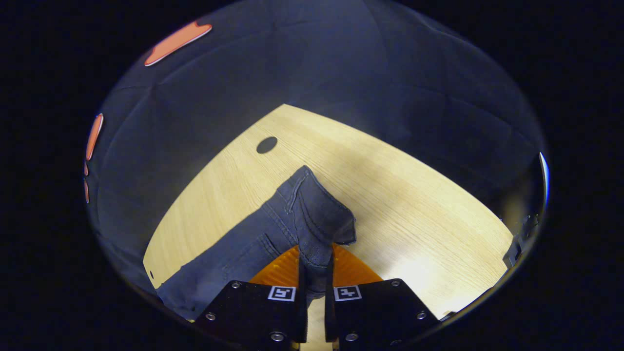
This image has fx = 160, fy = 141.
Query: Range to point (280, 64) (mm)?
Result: 303 mm.
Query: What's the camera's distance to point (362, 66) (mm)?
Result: 296 mm.
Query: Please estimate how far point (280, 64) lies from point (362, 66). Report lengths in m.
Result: 0.222 m.
